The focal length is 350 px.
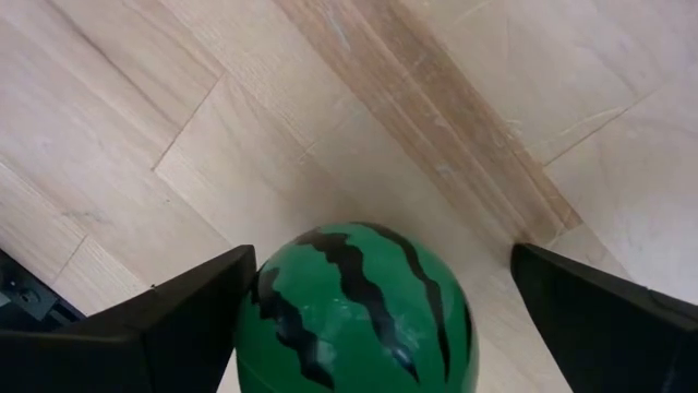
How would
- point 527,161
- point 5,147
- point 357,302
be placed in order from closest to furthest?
point 357,302
point 527,161
point 5,147

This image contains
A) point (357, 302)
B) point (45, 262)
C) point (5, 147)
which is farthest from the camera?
point (45, 262)

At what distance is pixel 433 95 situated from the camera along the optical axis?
0.08m

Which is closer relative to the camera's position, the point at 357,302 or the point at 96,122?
the point at 357,302

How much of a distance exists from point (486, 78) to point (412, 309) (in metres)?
0.05

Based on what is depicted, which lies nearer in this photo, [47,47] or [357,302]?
[357,302]

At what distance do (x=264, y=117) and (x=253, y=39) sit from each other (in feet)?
0.06

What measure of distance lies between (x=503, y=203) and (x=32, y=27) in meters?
0.13

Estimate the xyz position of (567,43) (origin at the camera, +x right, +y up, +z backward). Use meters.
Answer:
(0.046, 0.033, -0.073)

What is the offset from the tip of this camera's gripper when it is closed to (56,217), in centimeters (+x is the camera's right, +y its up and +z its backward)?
(-11.5, 1.2, -1.5)

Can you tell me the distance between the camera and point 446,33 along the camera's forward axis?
7.7cm

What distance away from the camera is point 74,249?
12.9 centimetres

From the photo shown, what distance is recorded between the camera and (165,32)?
87 millimetres

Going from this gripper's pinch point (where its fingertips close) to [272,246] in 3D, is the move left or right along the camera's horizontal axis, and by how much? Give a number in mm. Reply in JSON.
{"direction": "left", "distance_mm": 35}

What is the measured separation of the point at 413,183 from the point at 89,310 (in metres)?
0.14

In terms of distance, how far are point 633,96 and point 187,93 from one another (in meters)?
0.11

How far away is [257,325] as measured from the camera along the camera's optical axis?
6.7 centimetres

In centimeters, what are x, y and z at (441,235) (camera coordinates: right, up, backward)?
(2.5, -1.0, -9.8)

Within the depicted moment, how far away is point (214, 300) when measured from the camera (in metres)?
0.08

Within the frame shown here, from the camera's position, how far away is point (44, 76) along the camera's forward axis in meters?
0.10

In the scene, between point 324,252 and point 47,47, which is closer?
point 324,252

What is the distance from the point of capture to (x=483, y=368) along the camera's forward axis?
0.374 ft

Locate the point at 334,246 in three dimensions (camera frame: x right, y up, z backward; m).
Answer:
(-0.003, -0.010, -0.072)

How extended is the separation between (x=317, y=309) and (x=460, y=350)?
0.095 ft

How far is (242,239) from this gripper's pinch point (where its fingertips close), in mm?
46

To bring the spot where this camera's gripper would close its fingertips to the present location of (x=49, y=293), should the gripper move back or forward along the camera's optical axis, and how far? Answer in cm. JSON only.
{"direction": "forward", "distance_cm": 3.3}

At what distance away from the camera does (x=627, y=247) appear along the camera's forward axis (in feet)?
0.29
